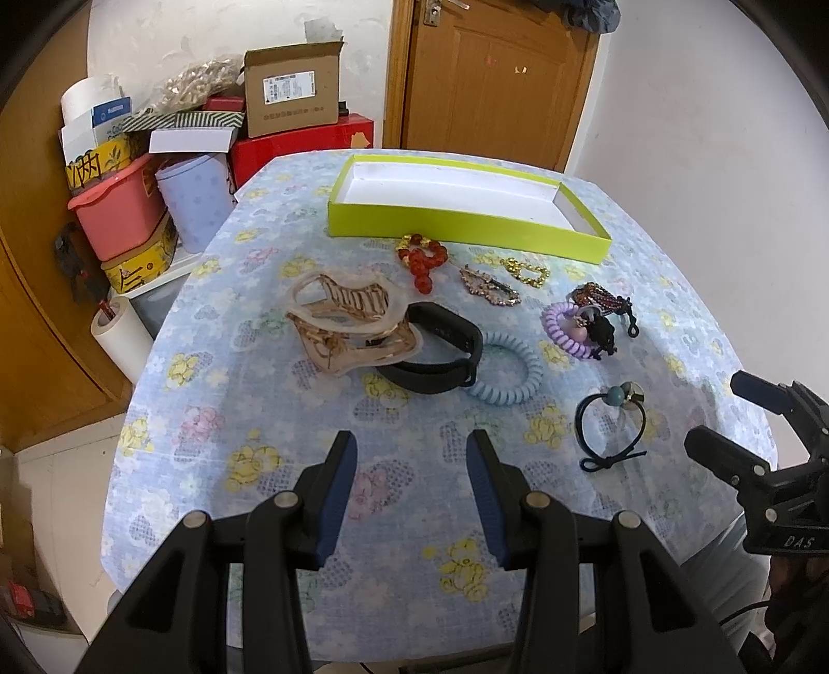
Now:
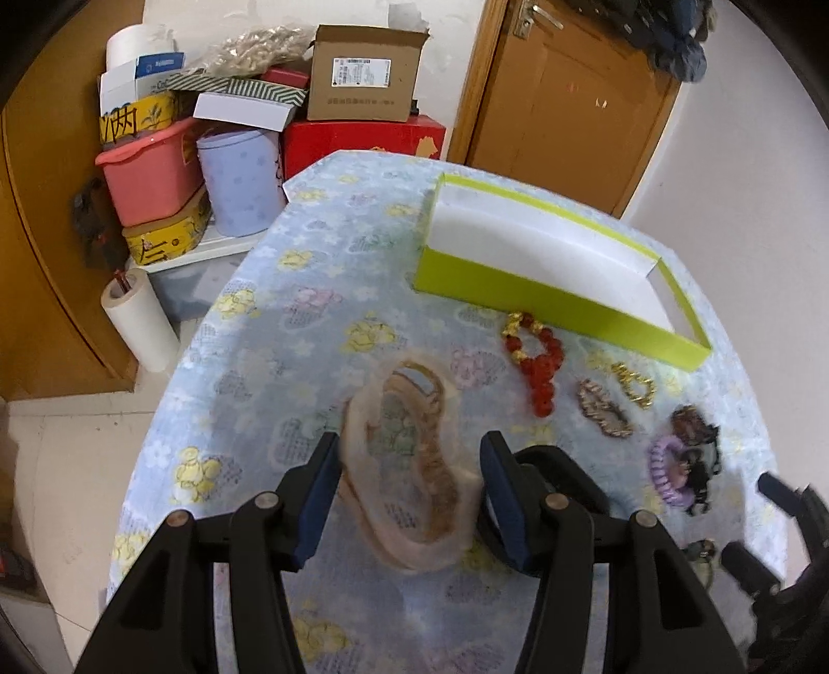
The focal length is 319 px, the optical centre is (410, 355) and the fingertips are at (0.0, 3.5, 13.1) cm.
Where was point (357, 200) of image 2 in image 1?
[290, 190]
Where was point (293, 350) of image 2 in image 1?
[245, 284]
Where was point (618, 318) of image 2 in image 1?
[498, 222]
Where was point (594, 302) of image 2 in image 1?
[473, 214]
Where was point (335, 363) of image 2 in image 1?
[273, 285]
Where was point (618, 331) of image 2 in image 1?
[503, 234]
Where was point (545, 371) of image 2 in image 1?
[430, 267]
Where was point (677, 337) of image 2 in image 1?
[571, 232]
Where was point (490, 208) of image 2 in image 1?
[398, 174]
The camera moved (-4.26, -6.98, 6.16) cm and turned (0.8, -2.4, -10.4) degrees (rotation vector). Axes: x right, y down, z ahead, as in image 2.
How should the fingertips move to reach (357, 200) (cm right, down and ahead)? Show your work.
Match in image 1: (290, 190)
Lens distortion: too large to triangulate
Depth ≈ 27.8 cm
Right of the camera ≈ -5.1 cm
Down from the camera ≈ -14.9 cm
From the fingertips = (right, down, depth) - fingertips = (-5.1, -14.9, 27.8) - (0.0, 3.5, 13.1) = (-5.1, -18.4, 14.7) cm
Between the fingers? no
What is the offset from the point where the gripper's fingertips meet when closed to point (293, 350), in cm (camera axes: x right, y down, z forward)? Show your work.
Match in image 1: (245, 284)
Lens distortion: too large to triangulate
Depth ≈ 16.5 cm
Right of the camera ≈ -6.3 cm
Down from the camera ≈ -0.3 cm
From the fingertips = (right, down, depth) - fingertips = (-6.3, -0.3, 16.5) - (0.0, 3.5, 13.1) = (-6.3, -3.8, 3.4) cm
Between the fingers? no
